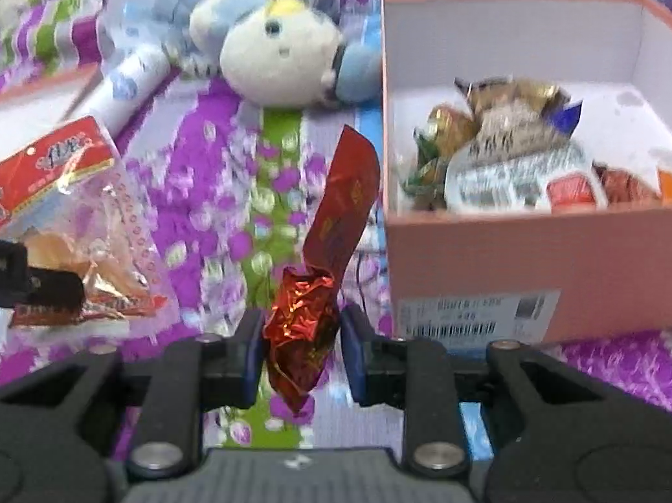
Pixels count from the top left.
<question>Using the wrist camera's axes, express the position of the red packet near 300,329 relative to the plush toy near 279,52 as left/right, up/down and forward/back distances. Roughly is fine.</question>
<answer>right by 2 centimeters, down by 18 centimeters and back by 33 centimeters</answer>
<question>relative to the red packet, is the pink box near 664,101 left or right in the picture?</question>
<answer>right</answer>
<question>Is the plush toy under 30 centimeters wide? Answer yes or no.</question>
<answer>yes</answer>
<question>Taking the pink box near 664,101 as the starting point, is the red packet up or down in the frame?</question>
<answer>down</answer>
